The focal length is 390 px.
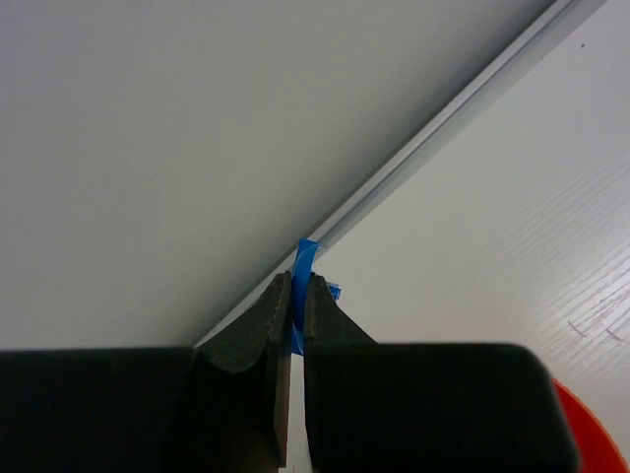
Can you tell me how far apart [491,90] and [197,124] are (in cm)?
26.4

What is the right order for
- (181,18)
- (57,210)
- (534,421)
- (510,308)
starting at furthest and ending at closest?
(510,308)
(57,210)
(181,18)
(534,421)

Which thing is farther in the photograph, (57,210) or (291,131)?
(291,131)

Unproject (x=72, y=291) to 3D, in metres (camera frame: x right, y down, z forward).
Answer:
(-0.178, 0.039, 0.276)

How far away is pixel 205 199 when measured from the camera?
0.951 ft

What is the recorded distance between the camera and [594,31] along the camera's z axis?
0.327 metres

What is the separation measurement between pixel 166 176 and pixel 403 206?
7.81 inches

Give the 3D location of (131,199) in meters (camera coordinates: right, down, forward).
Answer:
(-0.124, -0.025, 0.255)

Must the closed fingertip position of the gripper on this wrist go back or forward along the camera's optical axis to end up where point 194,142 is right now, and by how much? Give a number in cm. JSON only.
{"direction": "forward", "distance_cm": 10.3}

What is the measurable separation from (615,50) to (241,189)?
32.7cm

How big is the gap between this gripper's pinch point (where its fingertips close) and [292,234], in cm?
24.4

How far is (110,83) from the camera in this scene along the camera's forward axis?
19.9 centimetres

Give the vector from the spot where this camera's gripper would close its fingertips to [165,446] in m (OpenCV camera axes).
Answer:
(-0.007, 0.001, -0.114)

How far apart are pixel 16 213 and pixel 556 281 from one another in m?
0.358

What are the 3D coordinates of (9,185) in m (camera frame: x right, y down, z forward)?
(-0.167, -0.028, 0.206)

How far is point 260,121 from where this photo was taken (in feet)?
0.884

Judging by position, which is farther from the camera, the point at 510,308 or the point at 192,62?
the point at 510,308

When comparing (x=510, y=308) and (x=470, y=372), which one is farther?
(x=510, y=308)

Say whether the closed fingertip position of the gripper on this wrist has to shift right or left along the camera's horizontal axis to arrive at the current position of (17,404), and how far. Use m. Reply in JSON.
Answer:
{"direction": "left", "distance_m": 0.018}

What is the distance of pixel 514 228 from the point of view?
1.001 feet

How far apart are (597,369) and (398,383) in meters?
0.301

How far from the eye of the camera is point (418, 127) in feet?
1.263

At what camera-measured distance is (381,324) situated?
1.058ft

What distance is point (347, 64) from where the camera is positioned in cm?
27.7

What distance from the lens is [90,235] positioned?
0.835 ft

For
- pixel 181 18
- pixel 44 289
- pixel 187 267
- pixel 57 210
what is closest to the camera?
pixel 181 18

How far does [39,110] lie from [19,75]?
0.019 meters
